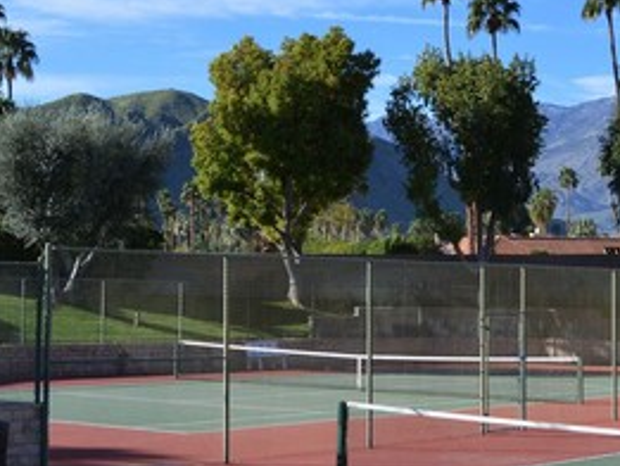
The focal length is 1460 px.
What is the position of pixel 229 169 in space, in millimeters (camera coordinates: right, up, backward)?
(-3284, 2573, -59681)

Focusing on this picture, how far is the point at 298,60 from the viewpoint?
59346mm

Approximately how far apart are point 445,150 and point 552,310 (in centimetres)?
1845

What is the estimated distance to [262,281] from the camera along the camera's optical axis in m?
56.1

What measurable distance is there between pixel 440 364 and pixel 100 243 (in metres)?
17.7

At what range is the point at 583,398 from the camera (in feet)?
108

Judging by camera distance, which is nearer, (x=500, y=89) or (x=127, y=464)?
(x=127, y=464)

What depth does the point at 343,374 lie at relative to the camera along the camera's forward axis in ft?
140

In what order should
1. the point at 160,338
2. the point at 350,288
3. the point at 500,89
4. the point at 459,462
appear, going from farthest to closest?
the point at 500,89 → the point at 350,288 → the point at 160,338 → the point at 459,462

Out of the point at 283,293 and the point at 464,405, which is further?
the point at 283,293

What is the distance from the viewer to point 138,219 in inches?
2341

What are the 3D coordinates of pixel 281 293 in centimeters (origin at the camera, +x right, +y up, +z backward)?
(-114, -246, -5922)

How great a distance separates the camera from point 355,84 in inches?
2343

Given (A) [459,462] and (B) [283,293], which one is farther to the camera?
(B) [283,293]

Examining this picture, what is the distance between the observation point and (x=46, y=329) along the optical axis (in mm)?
18934

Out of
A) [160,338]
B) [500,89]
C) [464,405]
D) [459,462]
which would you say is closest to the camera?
[459,462]

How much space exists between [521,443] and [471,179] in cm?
4256

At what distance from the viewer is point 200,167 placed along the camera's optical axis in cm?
6037

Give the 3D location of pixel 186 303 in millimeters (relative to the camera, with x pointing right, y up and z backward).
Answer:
(-4248, -2417, -50533)

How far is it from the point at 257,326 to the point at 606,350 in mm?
12329

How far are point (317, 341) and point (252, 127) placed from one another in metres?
15.6

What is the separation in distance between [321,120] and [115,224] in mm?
9153

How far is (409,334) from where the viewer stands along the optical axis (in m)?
47.9
